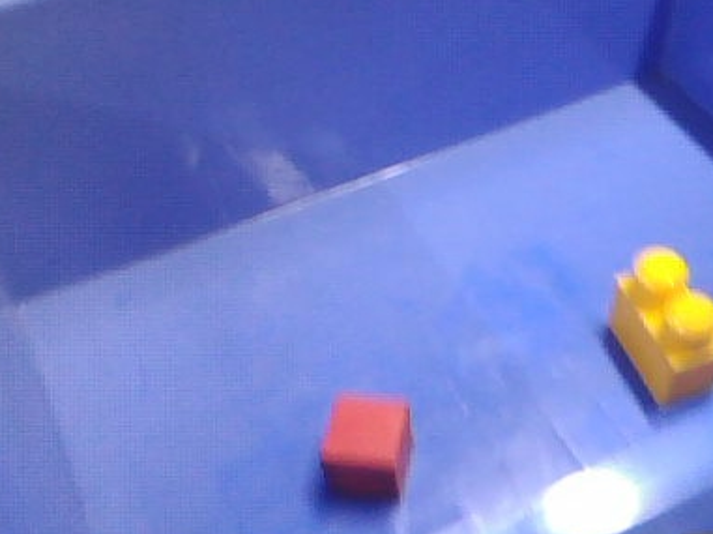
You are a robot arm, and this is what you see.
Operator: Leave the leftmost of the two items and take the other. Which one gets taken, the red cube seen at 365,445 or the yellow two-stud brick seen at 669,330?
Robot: the yellow two-stud brick
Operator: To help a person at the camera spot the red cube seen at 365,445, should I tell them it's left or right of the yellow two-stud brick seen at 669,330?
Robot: left
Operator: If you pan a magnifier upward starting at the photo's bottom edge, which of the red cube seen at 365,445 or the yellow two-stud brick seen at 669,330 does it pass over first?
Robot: the red cube
